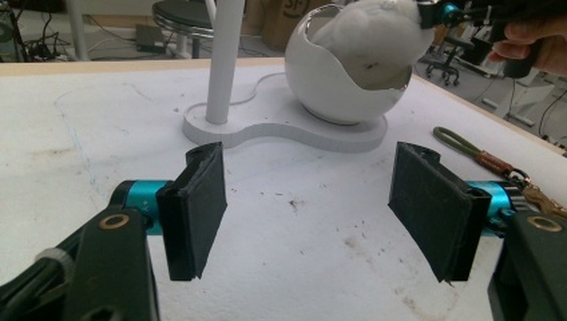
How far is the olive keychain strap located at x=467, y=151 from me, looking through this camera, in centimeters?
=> Approx. 37.3 centimeters.
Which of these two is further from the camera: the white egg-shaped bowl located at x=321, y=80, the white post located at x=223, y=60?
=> The white egg-shaped bowl.
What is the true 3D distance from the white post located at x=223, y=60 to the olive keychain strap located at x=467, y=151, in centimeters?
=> Approx. 32.5 centimeters.
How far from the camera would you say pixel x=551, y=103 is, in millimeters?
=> Approx. 2636 millimeters.
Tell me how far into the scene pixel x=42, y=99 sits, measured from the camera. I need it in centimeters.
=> Approx. 25.3 centimeters.
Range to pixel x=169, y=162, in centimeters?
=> Approx. 23.0 centimeters.
